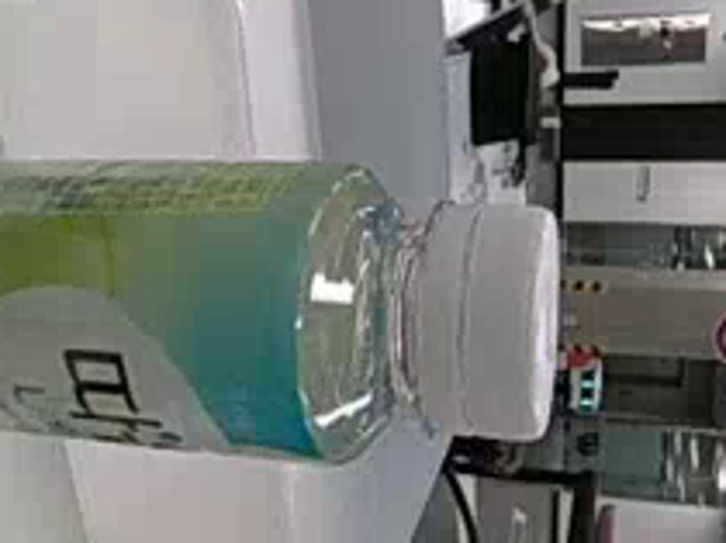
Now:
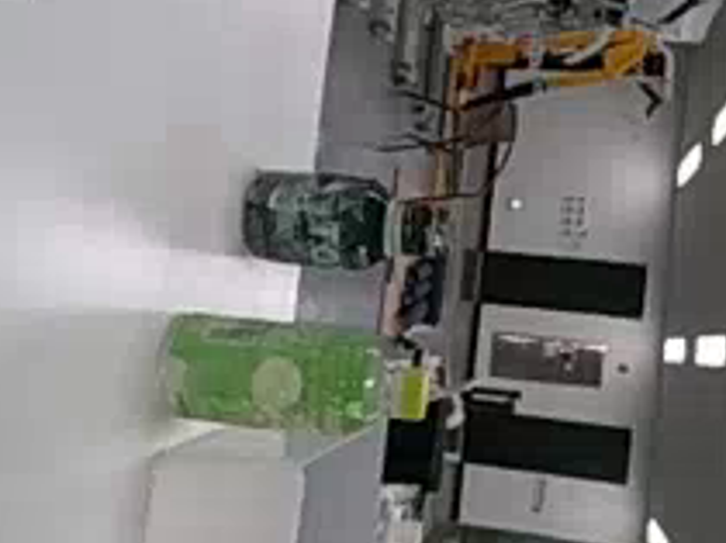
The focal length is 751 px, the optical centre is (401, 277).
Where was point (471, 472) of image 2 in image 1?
[571, 168]
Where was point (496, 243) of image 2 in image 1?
out of view
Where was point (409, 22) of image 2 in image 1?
out of view
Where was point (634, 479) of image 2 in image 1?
out of view
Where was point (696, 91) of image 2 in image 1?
out of view
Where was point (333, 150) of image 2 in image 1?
out of view
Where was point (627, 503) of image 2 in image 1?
out of view
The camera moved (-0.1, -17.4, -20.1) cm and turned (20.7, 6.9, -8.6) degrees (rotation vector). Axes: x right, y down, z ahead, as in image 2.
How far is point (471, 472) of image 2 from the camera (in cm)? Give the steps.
In image 1: (571, 168)
Lens distortion: small
Without the rotation = (571, 168) rotated by (-20.7, -6.9, 8.6) degrees = (473, 462)
Disparity in y = 462 - 472 = -10 px
Pixels from centre = 462 - 277 = 185 px
Depth = (focal length × move down - pixels from centre × move ahead) / disparity = (751 × (-17.4) - 185 × (-20.1)) / (-10) = (-13067.4 - (-3718.5)) / (-10) = -9348.9 / (-10) = 934.9 cm
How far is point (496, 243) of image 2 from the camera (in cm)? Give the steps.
In image 1: out of view, so can't triangulate
Estimated depth ≈ 898.6 cm
